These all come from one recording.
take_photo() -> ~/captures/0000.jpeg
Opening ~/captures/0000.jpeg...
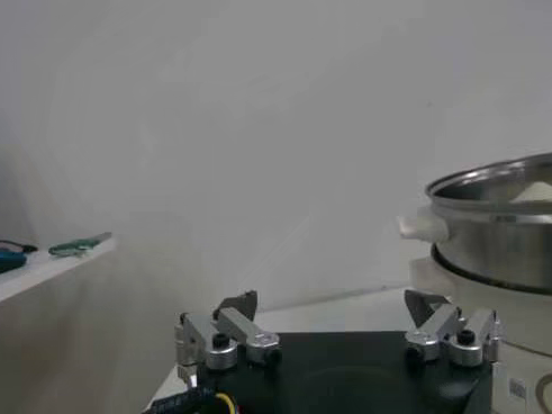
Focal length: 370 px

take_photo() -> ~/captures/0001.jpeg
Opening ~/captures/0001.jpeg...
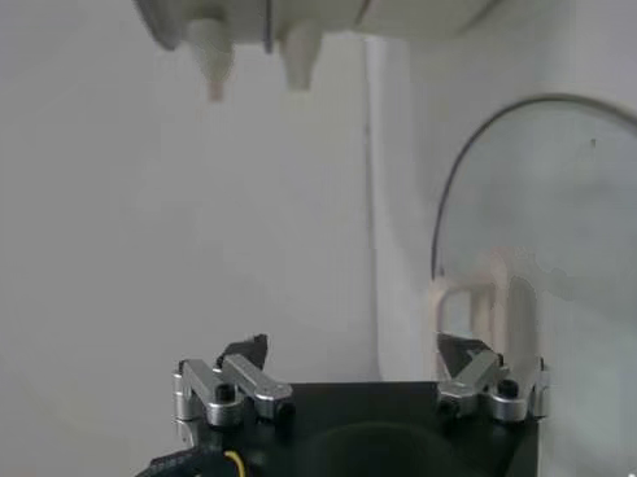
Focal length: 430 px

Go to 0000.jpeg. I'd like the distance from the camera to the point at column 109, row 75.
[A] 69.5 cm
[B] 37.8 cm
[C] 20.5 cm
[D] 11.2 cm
A

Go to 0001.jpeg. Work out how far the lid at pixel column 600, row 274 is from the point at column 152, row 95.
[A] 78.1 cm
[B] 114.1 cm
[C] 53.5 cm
C

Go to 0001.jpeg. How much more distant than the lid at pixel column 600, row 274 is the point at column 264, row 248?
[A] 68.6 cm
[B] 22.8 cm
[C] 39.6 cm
C

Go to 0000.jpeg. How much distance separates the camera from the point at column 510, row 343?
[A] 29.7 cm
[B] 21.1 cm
A

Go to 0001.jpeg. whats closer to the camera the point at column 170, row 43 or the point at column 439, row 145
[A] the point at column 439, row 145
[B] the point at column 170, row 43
B

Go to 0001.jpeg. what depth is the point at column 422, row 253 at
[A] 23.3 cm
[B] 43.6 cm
B

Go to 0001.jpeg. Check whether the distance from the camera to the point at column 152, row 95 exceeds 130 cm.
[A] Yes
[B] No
B

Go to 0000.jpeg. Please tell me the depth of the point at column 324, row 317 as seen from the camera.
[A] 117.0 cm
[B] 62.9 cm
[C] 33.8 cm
B

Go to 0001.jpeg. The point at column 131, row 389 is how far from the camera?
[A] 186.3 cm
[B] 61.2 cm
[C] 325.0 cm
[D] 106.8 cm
B

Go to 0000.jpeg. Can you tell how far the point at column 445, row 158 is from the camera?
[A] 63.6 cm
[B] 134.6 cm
A

